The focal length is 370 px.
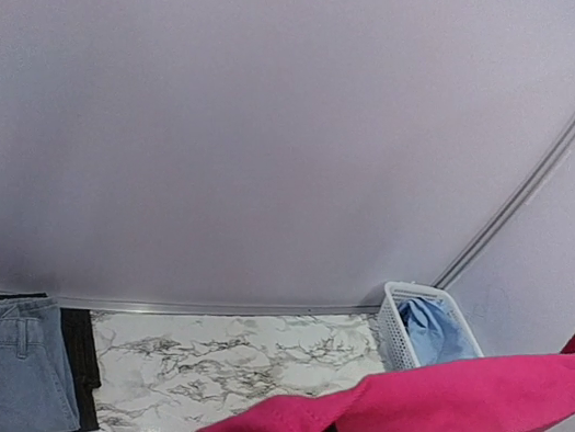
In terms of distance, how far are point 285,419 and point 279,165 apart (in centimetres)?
49.6

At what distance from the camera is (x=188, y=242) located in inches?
24.05

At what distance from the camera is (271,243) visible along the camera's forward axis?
0.67m

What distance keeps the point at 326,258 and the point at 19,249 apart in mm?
585

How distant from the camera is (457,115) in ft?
1.93

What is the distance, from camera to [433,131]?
59.9cm

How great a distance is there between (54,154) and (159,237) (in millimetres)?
222

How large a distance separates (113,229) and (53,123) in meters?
0.20

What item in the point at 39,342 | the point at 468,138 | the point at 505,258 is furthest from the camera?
the point at 505,258

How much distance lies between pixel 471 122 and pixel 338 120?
27.3 centimetres

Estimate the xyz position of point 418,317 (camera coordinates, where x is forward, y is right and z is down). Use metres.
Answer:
(0.829, 0.317, 0.242)

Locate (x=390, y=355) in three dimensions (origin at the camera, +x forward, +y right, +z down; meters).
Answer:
(0.822, 0.247, 0.335)

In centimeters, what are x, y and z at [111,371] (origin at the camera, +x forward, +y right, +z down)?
(53.6, -30.0, 25.5)

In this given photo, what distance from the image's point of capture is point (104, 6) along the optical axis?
0.33m

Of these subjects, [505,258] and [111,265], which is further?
[505,258]

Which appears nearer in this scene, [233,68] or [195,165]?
[233,68]

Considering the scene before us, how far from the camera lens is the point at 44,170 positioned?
0.44 metres

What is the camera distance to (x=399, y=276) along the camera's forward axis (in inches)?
35.41

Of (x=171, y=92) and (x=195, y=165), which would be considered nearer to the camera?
(x=171, y=92)

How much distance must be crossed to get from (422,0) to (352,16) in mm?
108

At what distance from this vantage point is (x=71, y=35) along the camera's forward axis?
34.1 centimetres

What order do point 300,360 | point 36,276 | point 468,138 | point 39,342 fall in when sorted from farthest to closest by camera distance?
1. point 300,360
2. point 468,138
3. point 36,276
4. point 39,342

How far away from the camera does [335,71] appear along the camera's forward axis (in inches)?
18.84
